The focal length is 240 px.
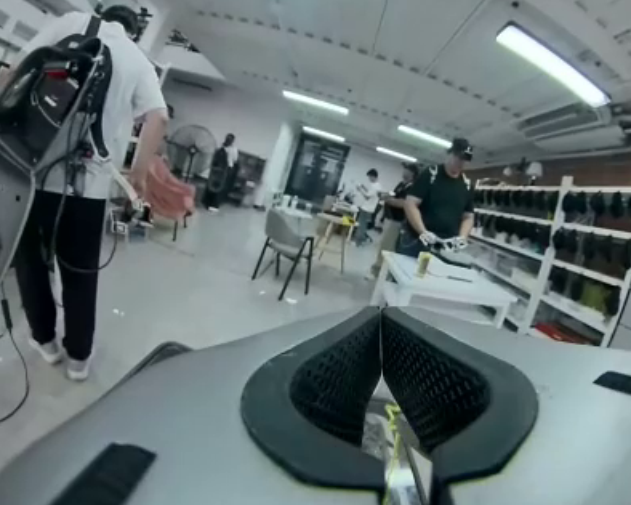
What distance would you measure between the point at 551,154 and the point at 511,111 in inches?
40.70

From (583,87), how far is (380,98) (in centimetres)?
314.6

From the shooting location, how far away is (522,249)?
2.35 metres

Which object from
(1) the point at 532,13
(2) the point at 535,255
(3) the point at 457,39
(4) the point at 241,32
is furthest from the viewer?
(4) the point at 241,32

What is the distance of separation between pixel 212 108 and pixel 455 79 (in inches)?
178.03

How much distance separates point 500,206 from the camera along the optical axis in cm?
289.1

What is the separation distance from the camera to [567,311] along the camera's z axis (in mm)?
1622

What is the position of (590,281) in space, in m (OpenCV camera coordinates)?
(2.485, 0.472, 1.419)

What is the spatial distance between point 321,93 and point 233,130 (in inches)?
75.15

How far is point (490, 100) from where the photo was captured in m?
2.19

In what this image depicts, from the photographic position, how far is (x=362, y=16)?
64.23 inches

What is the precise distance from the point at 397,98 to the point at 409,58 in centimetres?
119.9

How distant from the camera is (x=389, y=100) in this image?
3373 millimetres

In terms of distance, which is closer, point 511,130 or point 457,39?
point 457,39

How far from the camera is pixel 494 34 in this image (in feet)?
3.76

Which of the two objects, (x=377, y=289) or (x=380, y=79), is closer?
(x=377, y=289)

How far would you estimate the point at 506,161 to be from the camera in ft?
11.16

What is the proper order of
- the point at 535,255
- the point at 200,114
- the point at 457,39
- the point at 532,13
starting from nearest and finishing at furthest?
the point at 532,13 → the point at 457,39 → the point at 535,255 → the point at 200,114

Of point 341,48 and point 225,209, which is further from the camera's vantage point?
point 225,209

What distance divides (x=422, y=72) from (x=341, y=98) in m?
2.08

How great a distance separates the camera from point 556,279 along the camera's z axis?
1842 millimetres

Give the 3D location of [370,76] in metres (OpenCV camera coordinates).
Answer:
(0.693, -2.489, 2.771)

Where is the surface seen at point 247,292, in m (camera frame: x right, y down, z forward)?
(-0.614, 0.368, 2.279)
